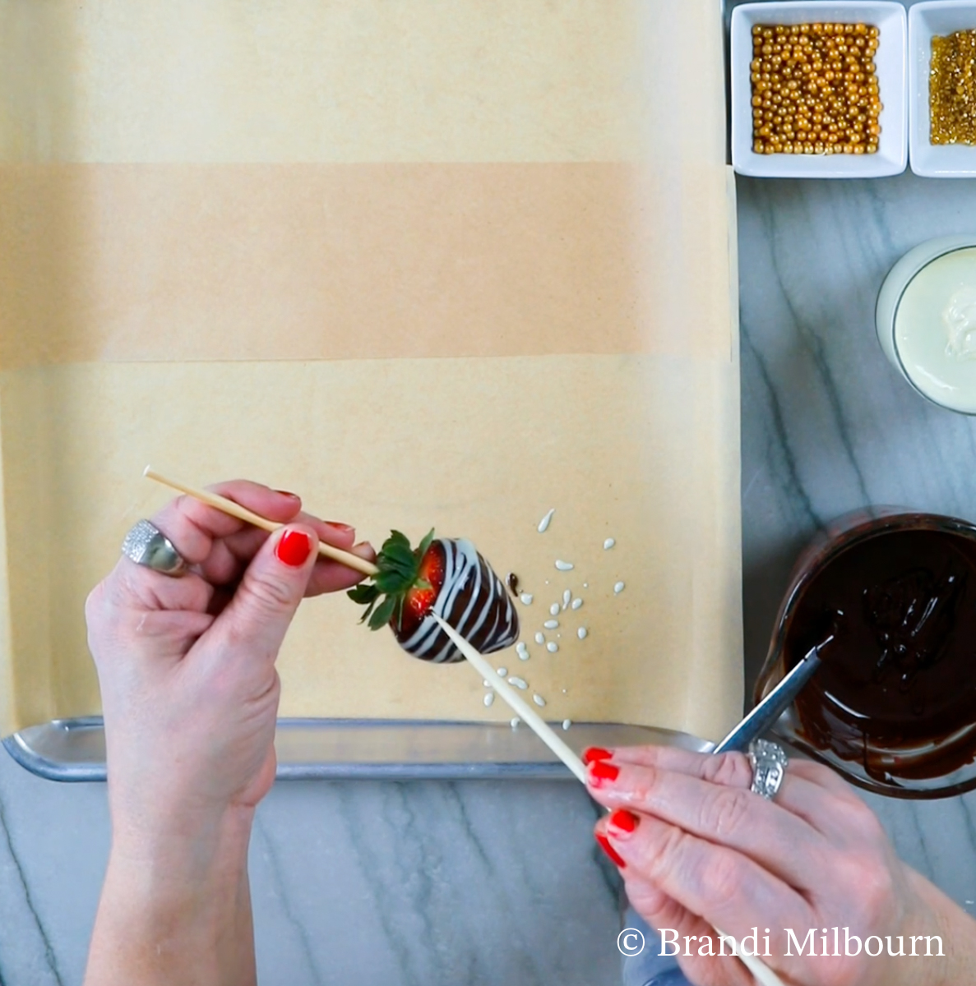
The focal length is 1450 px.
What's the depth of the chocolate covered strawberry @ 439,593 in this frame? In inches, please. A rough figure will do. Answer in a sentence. The scene depth at the chocolate covered strawberry @ 439,593 is 19 inches.
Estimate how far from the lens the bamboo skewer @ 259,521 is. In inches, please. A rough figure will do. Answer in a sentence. The range from the camera to the bamboo skewer @ 259,521 is 18 inches.
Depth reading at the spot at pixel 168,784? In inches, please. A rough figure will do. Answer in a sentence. From where the picture was taken, the spot at pixel 168,784 is about 19 inches away.
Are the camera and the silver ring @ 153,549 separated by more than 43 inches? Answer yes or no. no
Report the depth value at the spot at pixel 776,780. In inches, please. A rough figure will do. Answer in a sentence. The camera is separated from the spot at pixel 776,780 by 18 inches.
